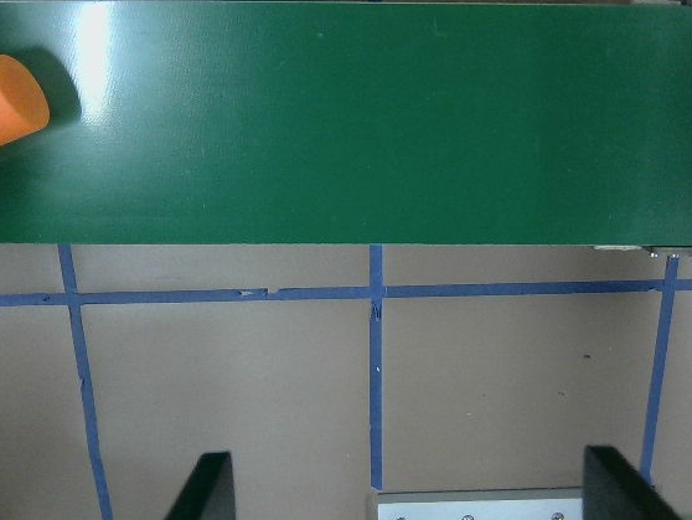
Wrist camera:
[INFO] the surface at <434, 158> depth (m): 0.362
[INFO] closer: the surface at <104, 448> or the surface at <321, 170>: surface at <321, 170>
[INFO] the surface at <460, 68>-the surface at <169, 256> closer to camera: surface at <460, 68>
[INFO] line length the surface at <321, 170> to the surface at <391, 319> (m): 0.157
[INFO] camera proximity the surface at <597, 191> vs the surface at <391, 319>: surface at <597, 191>
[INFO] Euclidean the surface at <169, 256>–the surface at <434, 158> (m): 0.227
